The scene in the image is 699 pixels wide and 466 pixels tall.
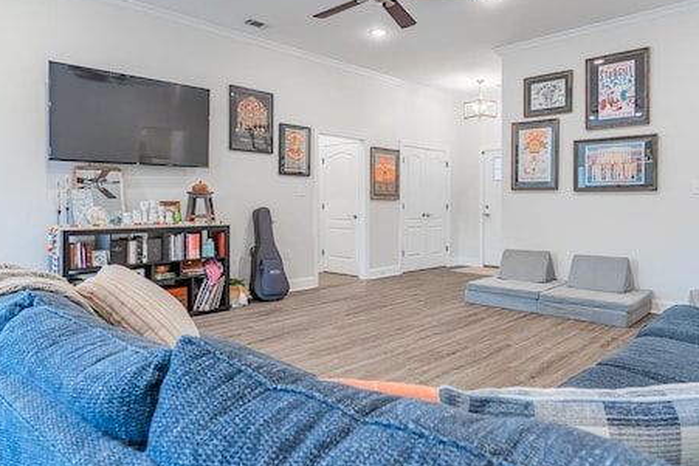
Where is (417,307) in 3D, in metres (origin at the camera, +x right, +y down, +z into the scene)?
(0.72, 0.77, 4.86)

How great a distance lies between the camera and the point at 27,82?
3.95 metres

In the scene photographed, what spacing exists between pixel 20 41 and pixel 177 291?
2.40 meters

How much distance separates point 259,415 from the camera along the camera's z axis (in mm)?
550

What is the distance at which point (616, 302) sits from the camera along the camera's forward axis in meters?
3.99

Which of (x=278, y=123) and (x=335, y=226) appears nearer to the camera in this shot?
(x=278, y=123)

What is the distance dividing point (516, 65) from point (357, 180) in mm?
2595

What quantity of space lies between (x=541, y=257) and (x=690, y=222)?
141 centimetres

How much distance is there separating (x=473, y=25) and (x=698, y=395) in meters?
4.81

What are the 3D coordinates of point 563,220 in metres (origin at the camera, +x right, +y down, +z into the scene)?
(2.35, -0.14, 5.02)

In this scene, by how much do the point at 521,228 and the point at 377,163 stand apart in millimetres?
2257

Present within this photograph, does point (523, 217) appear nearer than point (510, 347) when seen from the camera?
No

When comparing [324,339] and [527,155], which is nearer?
[324,339]

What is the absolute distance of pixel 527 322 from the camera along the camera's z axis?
4.11 m

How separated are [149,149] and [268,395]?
4.37 meters

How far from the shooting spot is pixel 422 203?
748 centimetres

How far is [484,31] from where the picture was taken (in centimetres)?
486

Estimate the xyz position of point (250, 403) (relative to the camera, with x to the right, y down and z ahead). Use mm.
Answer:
(-116, 201, 572)

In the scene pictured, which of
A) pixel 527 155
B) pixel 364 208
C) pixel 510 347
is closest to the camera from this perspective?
pixel 510 347

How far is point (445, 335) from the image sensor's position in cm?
380

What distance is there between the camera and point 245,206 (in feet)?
17.6

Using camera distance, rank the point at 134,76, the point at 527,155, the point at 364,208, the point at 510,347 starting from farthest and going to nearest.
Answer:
the point at 364,208, the point at 527,155, the point at 134,76, the point at 510,347

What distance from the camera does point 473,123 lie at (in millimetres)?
7844
